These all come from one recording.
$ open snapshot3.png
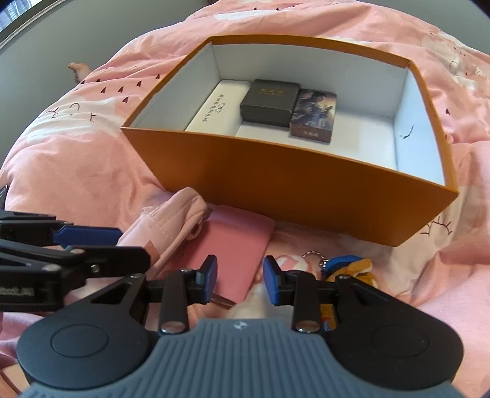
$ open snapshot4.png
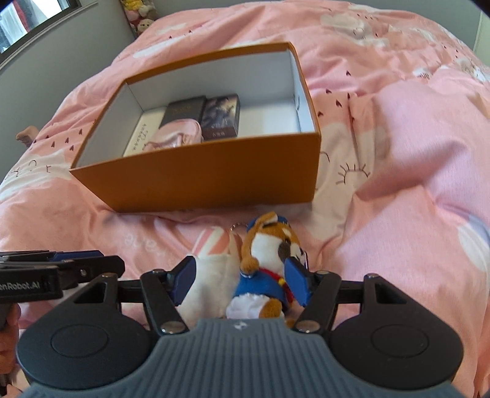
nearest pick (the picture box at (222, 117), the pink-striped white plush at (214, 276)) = The pink-striped white plush
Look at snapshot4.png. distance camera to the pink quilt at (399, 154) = 7.4 inches
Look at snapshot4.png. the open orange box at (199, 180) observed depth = 9.3 inches
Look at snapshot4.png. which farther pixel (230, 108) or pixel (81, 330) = Pixel (230, 108)
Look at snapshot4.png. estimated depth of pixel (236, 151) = 7.7 inches
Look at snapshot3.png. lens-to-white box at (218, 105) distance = 12.1 inches
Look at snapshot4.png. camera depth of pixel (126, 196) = 10.6 inches
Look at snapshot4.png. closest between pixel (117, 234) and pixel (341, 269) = Pixel (341, 269)
